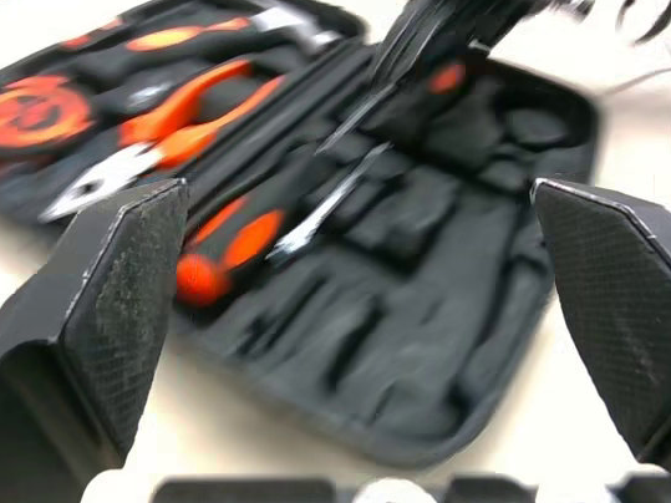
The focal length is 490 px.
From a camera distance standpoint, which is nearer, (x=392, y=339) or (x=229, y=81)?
(x=392, y=339)

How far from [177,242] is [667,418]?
3.27 inches

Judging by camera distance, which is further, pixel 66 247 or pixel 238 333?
pixel 238 333

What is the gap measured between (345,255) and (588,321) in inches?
5.95

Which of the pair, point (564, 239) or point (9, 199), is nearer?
point (564, 239)

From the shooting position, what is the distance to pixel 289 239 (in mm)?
225

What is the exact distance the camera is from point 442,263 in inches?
9.03

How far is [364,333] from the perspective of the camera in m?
0.200

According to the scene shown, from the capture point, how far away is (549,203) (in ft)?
0.312

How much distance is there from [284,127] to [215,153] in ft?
0.128

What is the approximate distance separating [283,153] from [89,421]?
0.201m

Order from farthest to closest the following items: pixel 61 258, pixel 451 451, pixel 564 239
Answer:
pixel 451 451
pixel 564 239
pixel 61 258

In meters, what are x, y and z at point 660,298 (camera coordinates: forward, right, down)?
(0.064, 0.042, 0.006)

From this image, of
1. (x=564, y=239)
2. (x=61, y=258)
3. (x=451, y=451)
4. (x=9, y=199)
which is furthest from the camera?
(x=9, y=199)

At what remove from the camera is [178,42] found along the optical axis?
286mm

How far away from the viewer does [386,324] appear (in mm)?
205

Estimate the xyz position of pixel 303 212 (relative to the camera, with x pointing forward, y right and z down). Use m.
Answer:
(0.237, -0.016, -0.019)

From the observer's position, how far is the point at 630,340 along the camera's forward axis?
0.230ft

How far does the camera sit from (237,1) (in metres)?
0.330

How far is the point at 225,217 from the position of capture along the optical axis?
222 mm

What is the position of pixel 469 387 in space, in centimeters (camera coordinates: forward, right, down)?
(19.0, 5.1, 5.2)

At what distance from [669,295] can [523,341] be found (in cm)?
14.8

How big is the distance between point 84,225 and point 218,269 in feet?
0.447
